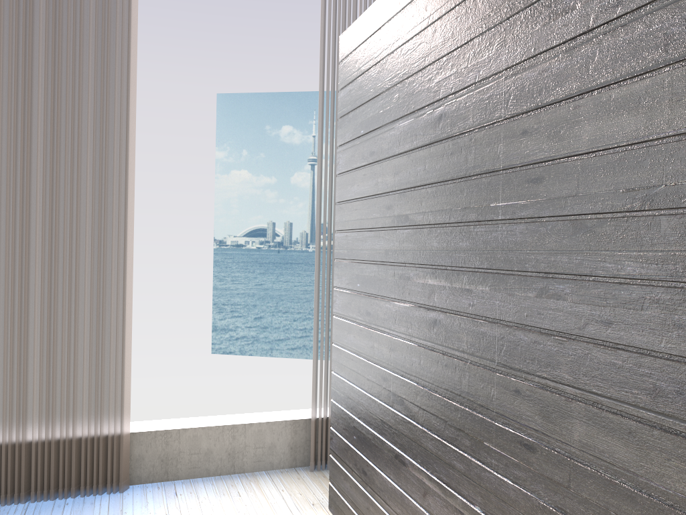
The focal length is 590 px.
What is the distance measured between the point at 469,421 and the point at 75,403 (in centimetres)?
196

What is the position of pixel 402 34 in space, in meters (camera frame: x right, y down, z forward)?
(0.21, -0.77, 2.06)

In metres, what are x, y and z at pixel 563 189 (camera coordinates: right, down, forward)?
(0.48, -0.15, 1.29)

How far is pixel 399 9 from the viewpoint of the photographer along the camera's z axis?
2.08m

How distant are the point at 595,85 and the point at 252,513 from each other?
226 centimetres

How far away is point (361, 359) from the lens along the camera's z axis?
7.74 ft

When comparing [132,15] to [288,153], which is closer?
[132,15]

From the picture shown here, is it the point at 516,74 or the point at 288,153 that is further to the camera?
the point at 288,153

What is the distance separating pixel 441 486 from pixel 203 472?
5.52 ft

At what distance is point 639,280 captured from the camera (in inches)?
43.2

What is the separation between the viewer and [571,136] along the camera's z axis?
126 centimetres

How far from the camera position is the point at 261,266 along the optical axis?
33.1 meters

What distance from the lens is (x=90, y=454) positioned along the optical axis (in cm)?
278

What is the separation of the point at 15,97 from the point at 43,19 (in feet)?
1.24

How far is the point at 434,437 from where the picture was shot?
1.80 meters

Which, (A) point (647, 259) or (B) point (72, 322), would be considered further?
(B) point (72, 322)

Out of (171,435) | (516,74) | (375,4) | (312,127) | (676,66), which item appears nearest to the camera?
(676,66)

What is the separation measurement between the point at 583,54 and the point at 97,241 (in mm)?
2299

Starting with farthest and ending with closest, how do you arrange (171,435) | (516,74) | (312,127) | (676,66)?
1. (312,127)
2. (171,435)
3. (516,74)
4. (676,66)

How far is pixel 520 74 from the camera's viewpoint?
143 centimetres

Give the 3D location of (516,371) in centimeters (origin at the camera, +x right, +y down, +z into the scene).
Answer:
(42, 27, 143)

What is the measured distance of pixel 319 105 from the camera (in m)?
3.13

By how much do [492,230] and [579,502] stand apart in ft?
2.16
